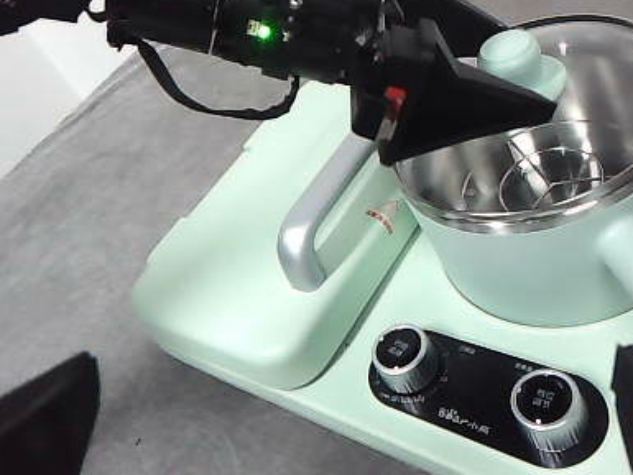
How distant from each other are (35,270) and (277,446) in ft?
1.270

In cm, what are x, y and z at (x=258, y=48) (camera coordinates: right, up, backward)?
(-2.5, 8.1, -31.4)

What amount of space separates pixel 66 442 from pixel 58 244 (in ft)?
2.315

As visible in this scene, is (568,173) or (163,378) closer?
(568,173)

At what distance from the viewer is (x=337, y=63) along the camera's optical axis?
318 millimetres

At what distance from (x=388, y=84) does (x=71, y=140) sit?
0.707 meters

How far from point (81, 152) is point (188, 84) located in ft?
0.495

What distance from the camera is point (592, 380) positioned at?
36.8cm

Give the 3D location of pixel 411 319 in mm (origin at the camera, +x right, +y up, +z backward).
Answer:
(57, -49, -442)

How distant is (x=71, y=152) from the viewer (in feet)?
3.005

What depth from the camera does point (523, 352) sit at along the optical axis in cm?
39.5

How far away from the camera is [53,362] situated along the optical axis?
651 millimetres

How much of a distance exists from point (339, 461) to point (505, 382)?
13.2 cm

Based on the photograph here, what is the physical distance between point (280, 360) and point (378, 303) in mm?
73

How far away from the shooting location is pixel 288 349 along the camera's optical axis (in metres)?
0.433

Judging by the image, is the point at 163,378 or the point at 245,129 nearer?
the point at 163,378

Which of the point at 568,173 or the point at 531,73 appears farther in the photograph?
the point at 568,173

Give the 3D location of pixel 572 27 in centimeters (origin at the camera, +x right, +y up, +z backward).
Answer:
(14.2, 11.7, -40.1)

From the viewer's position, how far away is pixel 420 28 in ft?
1.060

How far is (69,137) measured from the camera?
945 millimetres

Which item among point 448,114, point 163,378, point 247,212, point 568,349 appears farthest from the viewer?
point 163,378

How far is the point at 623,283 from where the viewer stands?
33.8 centimetres

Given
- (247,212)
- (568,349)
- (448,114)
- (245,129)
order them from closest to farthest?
(448,114)
(568,349)
(247,212)
(245,129)
